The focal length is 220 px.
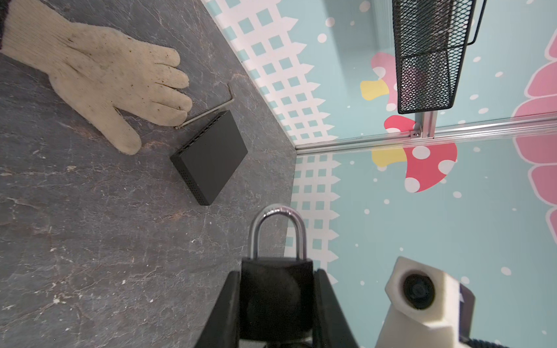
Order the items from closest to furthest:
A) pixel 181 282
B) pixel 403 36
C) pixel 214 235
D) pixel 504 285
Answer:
pixel 403 36 < pixel 181 282 < pixel 214 235 < pixel 504 285

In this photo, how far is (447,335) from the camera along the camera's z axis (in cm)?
13.3

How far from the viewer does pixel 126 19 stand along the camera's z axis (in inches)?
11.33

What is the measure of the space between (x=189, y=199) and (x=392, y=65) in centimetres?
54.7

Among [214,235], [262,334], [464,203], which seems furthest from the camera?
[464,203]

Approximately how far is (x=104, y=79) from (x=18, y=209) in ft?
0.50

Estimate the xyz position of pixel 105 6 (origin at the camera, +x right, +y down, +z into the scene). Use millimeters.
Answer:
(-224, -202, 265)

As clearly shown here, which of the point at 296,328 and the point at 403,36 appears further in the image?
the point at 403,36

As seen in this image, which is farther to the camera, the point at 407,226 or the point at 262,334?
the point at 407,226

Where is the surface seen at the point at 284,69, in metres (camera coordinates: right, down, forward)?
(0.016, -0.270, 0.586)

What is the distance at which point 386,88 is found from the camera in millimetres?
595

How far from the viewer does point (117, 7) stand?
0.910ft

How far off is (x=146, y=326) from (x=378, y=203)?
0.63 meters

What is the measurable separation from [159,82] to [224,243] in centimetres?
30.2

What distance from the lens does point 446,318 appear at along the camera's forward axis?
0.13 m

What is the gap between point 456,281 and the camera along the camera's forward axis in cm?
14.0

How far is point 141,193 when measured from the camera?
303 mm

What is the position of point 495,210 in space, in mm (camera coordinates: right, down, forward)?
(543, 84, 570)

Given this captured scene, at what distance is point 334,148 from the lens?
0.82 meters

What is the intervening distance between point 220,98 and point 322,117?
1.262 ft

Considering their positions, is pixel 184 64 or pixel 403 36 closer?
pixel 403 36

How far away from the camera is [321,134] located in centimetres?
80.5

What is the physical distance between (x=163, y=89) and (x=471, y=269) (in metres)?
0.74
